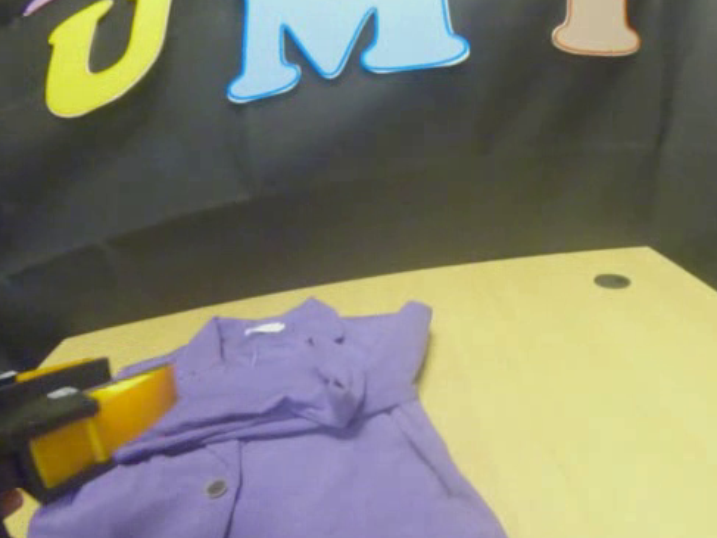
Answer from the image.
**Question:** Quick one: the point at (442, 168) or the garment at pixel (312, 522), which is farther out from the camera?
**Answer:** The point at (442, 168).

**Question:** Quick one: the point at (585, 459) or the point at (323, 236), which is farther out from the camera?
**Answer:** The point at (323, 236).

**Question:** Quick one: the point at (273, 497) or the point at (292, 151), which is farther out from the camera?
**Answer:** The point at (292, 151).

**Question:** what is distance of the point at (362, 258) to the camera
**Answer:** 773 mm.

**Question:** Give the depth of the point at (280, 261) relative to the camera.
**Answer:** 780 mm.

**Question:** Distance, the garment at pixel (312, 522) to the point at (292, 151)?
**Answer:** 580 mm.

